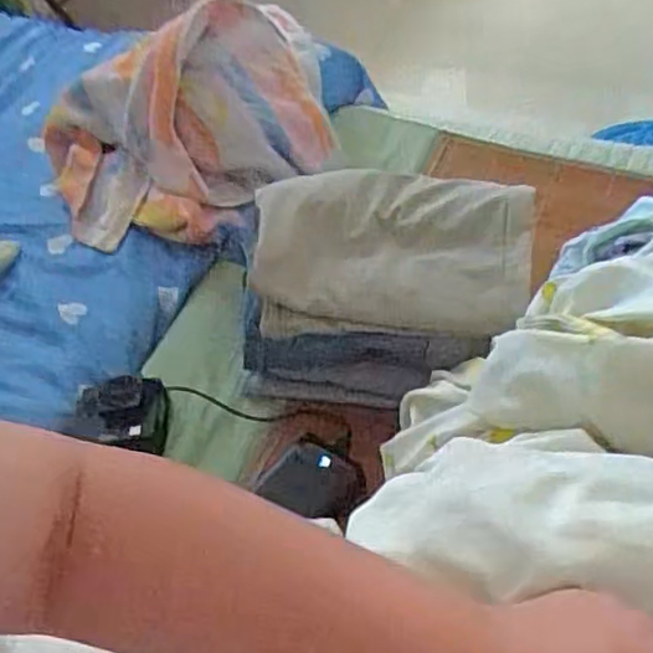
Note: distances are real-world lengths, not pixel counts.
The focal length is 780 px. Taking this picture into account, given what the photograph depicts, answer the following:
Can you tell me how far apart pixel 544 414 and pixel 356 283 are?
0.777 feet

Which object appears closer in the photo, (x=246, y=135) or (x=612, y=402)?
(x=612, y=402)

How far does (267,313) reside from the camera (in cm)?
69.0

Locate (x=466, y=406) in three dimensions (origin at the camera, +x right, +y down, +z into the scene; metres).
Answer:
(0.108, 0.061, 0.581)

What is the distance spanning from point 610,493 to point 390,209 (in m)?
0.406

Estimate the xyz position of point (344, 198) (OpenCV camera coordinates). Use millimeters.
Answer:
(20, -122, 743)

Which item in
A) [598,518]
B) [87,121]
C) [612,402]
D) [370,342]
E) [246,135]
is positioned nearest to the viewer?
[598,518]

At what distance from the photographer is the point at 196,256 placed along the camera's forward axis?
2.963 ft

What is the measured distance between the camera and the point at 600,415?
49.8 centimetres

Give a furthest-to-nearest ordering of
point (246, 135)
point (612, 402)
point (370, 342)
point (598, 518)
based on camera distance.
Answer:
point (246, 135) > point (370, 342) > point (612, 402) > point (598, 518)

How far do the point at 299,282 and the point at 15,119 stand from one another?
63.9 centimetres

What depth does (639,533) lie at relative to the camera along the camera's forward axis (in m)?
0.365

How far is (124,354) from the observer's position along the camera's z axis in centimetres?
81.5

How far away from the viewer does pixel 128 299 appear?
879 millimetres

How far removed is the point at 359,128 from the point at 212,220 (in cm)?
27.6

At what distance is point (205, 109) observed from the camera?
2.940 feet

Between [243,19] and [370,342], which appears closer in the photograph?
[370,342]

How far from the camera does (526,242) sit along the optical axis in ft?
2.276

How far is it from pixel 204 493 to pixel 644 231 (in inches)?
22.66

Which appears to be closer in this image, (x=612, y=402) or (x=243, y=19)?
(x=612, y=402)

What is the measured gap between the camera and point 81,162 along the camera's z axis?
96.7 centimetres

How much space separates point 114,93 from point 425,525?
76.2 cm

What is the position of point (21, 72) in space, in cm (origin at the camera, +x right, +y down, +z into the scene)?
(-44.3, -37.4, 120.4)
